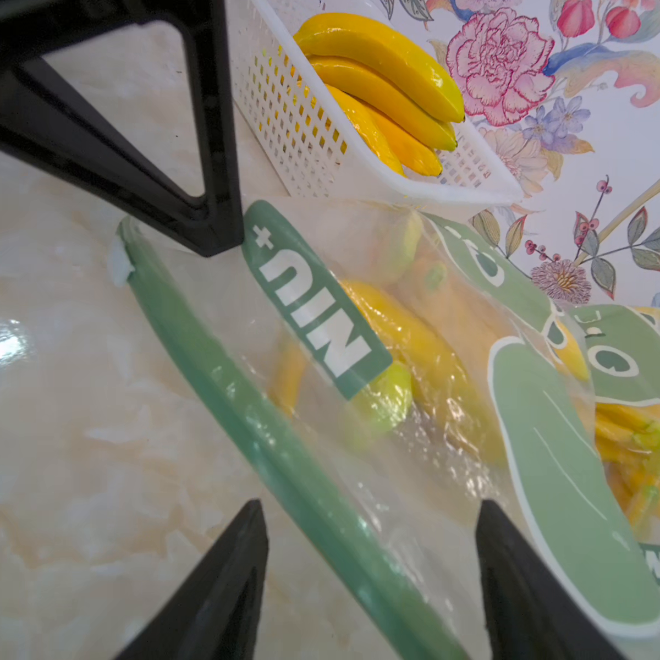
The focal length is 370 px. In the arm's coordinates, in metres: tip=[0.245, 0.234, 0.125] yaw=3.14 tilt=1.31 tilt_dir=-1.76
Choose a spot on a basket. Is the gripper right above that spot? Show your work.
Basket: at (324, 163)
Where the gripper would land: (234, 601)
Gap right in the picture ~ -0.022 m, ignoring height (the point only appears right of the landing spot because of the viewpoint)
Gap up in the picture ~ 0.252 m
Picture right, in the arm's axes = (cos(yaw), sin(yaw)) = (cos(3.14), sin(3.14)) = (-1.000, 0.002)
Picture up, in the arm's axes = (-sin(yaw), cos(yaw)) = (-0.002, -1.000)
Move = gap right * picture right + gap up * picture up = -0.022 * (-1.000, 0.002) + 0.252 * (-0.002, -1.000) = (0.021, -0.252) m
Goal = tip + move = (0.245, 0.234) + (0.021, -0.252) = (0.266, -0.018) m
Distance to move = sqrt(0.021**2 + (-0.252)**2) = 0.253 m
Lined up (within 0.02 m)? 0.253 >= 0.02, so no
